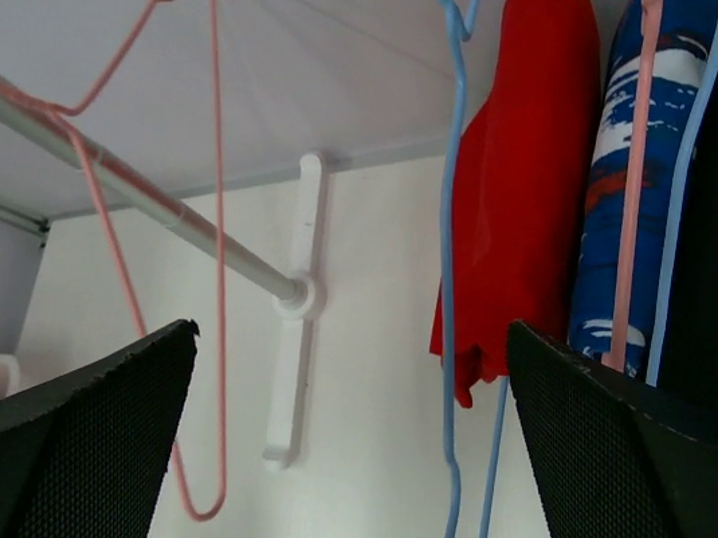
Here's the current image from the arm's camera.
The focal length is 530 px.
**Quick one: depth of the spot at pixel 247,485? Report lengths in centimeters.**
around 57.1 cm

**depth of the spot at pixel 600,156
Report lengths in centimeters.**
around 27.1 cm

**What's the camera depth reading for the spot at pixel 175,79? Report lengths in centimeters.**
around 54.4 cm

**What depth would a depth sensor at the camera report for the spot at pixel 279,14? Report lengths in centimeters.**
around 45.3 cm

